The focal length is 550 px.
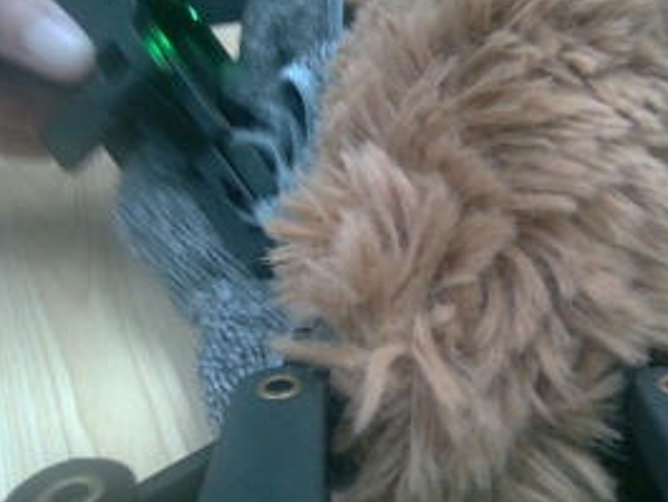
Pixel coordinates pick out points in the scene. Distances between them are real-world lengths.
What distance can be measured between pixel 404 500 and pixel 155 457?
0.111 m

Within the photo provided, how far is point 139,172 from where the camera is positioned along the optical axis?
177 mm

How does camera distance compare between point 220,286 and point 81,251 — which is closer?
point 220,286

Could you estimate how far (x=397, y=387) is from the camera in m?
0.069

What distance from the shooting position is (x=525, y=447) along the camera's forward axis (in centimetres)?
6.7

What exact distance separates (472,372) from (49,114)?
0.538ft

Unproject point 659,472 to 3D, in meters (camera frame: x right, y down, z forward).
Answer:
(0.036, 0.025, 0.057)

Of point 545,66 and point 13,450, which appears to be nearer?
point 545,66

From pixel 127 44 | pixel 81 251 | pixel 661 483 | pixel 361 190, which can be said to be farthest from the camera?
pixel 81 251

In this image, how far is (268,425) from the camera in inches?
2.54

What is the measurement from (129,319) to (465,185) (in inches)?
6.36

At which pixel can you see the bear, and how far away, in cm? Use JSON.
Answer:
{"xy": [457, 278], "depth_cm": 7.1}

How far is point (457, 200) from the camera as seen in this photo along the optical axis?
0.074 metres

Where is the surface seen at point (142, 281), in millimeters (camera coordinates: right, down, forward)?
(-72, 12, 220)

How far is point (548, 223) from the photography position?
0.232ft

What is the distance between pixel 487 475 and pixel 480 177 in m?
0.039

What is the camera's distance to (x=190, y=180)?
173 mm

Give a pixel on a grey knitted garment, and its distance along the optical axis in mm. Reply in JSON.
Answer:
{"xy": [233, 306], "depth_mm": 166}

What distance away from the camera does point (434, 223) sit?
2.87 inches
